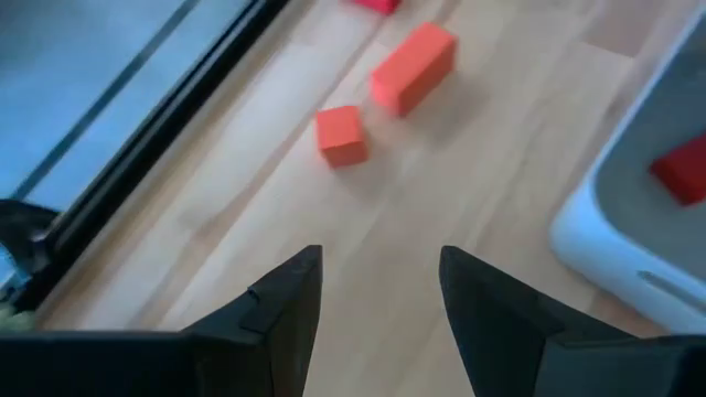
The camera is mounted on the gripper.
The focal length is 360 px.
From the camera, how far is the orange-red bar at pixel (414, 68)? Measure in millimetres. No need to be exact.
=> Approximately 247 mm
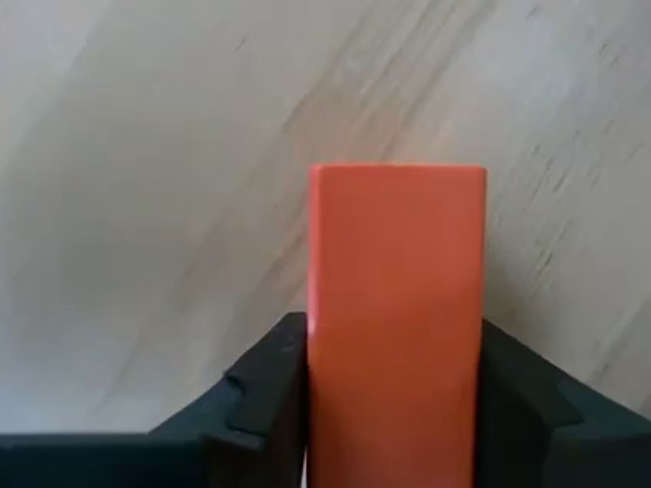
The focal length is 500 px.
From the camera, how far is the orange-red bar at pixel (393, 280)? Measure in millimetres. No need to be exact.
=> Approximately 81 mm
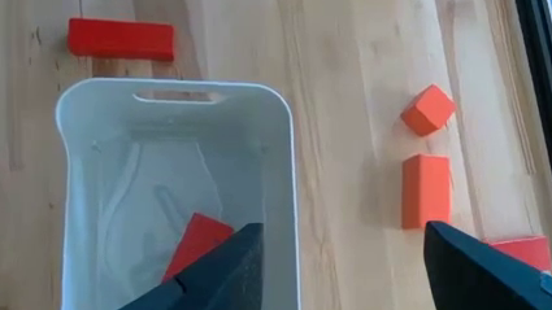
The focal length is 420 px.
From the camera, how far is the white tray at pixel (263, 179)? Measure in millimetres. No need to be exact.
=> Approximately 339 mm
